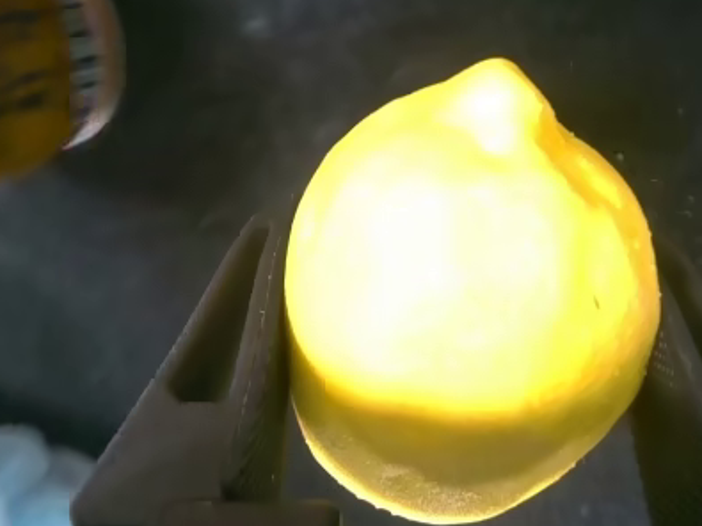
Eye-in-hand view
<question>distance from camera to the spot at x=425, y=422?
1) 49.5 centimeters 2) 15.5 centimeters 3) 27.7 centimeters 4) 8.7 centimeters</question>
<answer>4)</answer>
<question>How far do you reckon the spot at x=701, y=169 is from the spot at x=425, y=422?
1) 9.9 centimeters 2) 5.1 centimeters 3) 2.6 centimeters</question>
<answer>1)</answer>
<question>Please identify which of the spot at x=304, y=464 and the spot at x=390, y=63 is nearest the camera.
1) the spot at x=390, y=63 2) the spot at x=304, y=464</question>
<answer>1)</answer>
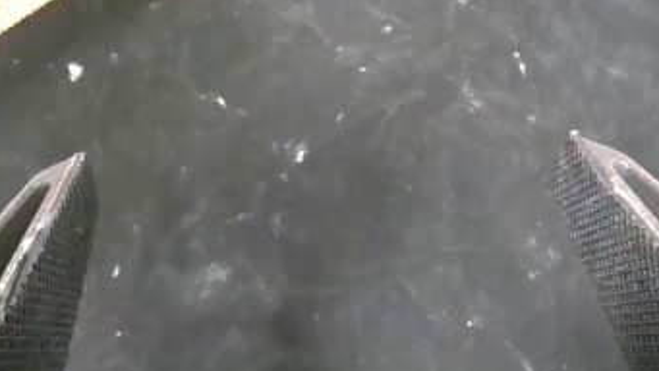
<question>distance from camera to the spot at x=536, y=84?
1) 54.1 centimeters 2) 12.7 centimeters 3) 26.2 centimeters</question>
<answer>3)</answer>
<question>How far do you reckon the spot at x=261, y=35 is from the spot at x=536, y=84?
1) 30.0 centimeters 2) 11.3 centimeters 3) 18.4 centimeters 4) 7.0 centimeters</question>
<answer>2)</answer>
